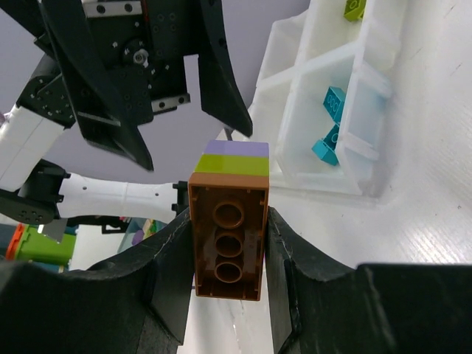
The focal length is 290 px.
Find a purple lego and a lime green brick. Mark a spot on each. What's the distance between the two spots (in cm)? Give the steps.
Purple lego: pixel (217, 147), depth ≈ 14.8 cm
Lime green brick: pixel (210, 164), depth ≈ 13.1 cm
Difference in the image plane ≈ 0.9 cm
Depth difference = 14.8 - 13.1 = 1.7 cm
Straight-line distance = √(difference in the image plane² + depth difference²) = √(0.9² + 1.7²) = 1.9 cm
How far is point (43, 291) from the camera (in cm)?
3.8
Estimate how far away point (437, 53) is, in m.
0.347
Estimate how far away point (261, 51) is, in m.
0.695
